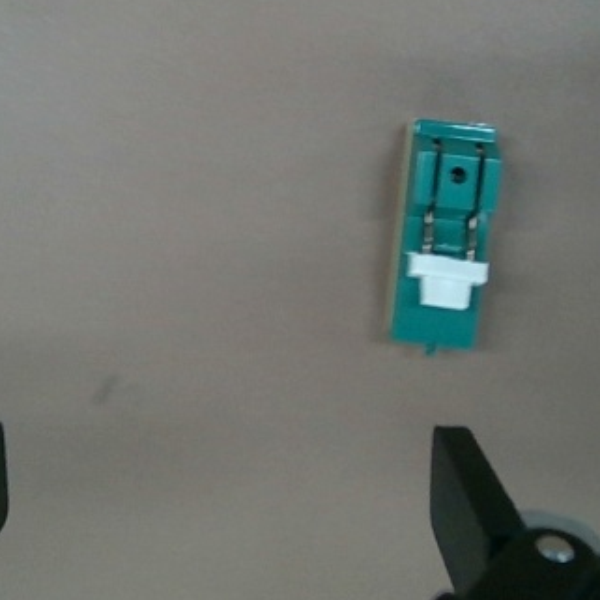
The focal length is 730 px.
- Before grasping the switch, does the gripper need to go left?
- no
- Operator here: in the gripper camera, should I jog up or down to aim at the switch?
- up
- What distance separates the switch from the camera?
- roughly 377 millimetres
